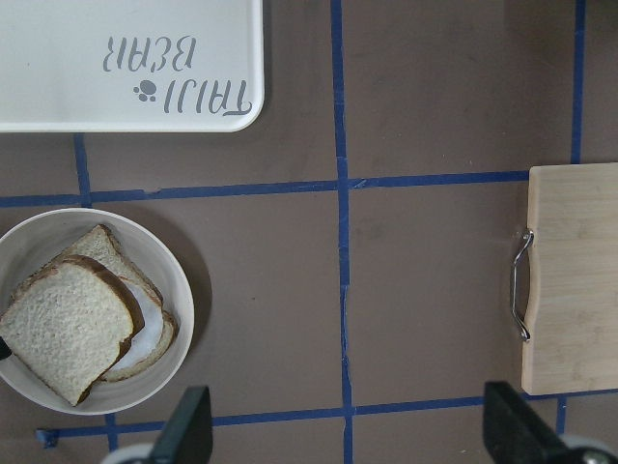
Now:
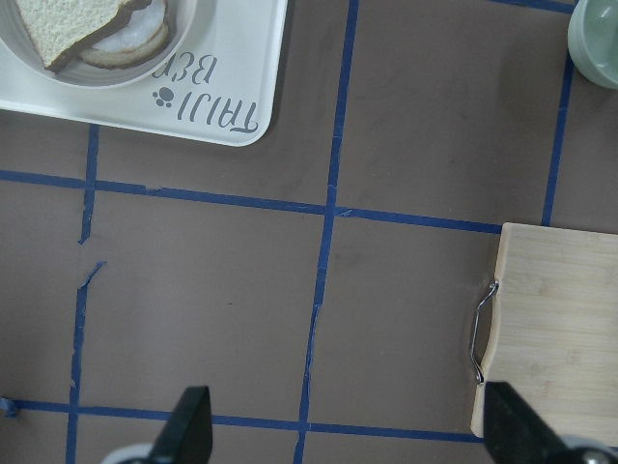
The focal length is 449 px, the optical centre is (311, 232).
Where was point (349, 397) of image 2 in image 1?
[391, 375]
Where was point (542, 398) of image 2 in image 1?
[593, 345]
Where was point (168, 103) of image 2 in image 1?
[152, 97]
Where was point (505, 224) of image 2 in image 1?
[532, 169]
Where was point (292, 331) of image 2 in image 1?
[322, 316]
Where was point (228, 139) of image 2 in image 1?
[222, 125]
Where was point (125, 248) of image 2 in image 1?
[134, 259]
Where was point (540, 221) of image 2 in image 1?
[569, 160]
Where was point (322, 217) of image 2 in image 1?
[335, 192]
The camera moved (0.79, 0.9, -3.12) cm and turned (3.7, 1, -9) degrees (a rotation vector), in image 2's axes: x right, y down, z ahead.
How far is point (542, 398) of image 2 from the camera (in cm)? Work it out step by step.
In image 1: (593, 345)
Lens distortion: small
Corrected for the turn = (593, 345) rotated by (-3.7, -1, 9) degrees = (565, 418)
Disparity in x = 565 − 542 = 23 px
Pixels from centre = 565 − 311 = 254 px
Depth = (focal length × move right − pixels from centre × move ahead) ÷ disparity = (449 × 0.79 − 254 × (-3.12)) ÷ 23 = (354.71 − (-792.48)) ÷ 23 = 1147.19 ÷ 23 = 49.9 cm
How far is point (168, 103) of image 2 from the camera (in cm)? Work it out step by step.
In image 1: (152, 97)
Lens distortion: small
Corrected for the turn = (152, 97) rotated by (-3.7, -1, 9) degrees = (167, 104)
Disparity in x = 167 − 168 = -1 px, too small to triangulate
Depth by eye ≈ 45.2 cm
